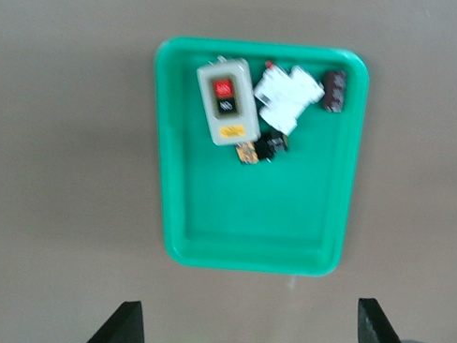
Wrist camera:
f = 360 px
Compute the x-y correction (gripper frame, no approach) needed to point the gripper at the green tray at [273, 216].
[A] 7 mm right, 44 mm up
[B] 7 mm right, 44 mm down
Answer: B
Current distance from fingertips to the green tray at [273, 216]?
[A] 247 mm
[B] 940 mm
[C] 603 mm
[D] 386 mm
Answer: D
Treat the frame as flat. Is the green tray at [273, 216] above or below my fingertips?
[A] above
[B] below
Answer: A
